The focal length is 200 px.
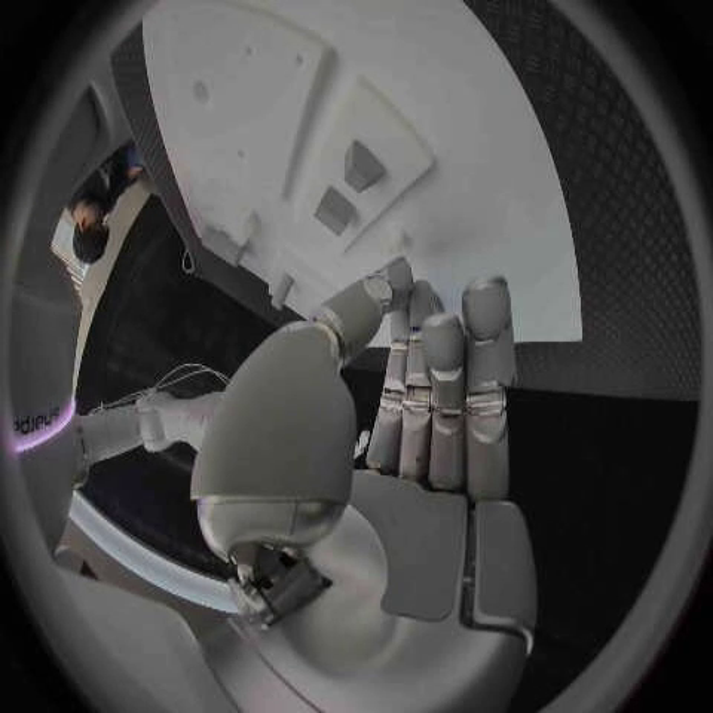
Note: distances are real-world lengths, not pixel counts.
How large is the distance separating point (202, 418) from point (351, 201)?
41.1 cm

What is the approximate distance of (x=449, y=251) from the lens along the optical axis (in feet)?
0.419

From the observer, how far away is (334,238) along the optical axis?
16.1 cm

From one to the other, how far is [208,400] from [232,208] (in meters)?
0.318

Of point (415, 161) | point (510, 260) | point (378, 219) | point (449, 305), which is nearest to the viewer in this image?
point (415, 161)

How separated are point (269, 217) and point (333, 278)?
0.091 m

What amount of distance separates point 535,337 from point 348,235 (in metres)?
0.186

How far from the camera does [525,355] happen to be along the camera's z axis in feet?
0.585

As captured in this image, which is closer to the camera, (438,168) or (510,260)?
(438,168)

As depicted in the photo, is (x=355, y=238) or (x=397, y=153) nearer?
(x=397, y=153)

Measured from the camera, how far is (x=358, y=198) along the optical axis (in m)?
0.114

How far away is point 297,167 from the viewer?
115mm

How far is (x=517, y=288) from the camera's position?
0.118m

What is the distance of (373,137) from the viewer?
0.253ft

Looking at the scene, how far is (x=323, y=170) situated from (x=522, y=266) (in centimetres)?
14.0

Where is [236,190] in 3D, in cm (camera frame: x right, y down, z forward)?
(-11.8, -12.8, 14.6)

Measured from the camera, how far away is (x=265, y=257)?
0.252 metres

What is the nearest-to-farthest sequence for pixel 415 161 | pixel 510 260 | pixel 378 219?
pixel 415 161 → pixel 510 260 → pixel 378 219

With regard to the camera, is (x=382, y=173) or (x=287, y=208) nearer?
(x=382, y=173)

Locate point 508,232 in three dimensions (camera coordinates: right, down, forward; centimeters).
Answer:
(8.9, -6.0, 9.1)

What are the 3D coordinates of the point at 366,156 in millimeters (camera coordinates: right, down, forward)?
(3, -83, 84)

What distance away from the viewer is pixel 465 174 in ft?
0.260

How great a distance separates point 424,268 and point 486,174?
8.3cm
